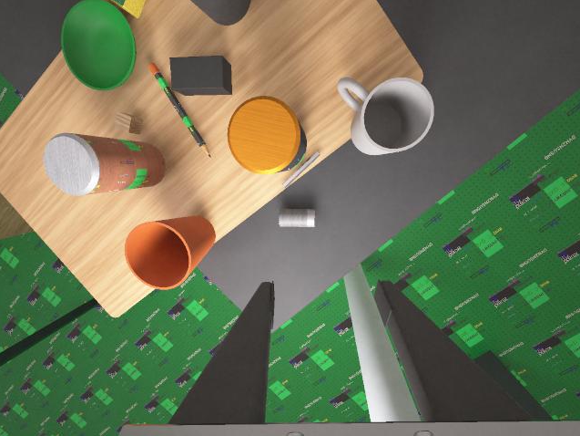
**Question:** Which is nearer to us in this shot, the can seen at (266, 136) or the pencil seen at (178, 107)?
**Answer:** can

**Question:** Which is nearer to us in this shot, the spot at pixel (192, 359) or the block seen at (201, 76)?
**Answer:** block seen at (201, 76)

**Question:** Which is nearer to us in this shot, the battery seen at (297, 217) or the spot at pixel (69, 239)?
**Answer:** battery seen at (297, 217)

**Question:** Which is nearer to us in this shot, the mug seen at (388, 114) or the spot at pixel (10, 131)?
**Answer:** mug seen at (388, 114)

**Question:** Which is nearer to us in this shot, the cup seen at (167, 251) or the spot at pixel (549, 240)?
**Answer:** cup seen at (167, 251)

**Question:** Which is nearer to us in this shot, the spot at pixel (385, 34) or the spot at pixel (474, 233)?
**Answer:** spot at pixel (385, 34)

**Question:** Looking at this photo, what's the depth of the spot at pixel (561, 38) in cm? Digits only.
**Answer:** 28.0

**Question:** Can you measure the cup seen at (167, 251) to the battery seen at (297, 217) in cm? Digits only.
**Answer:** 19.8

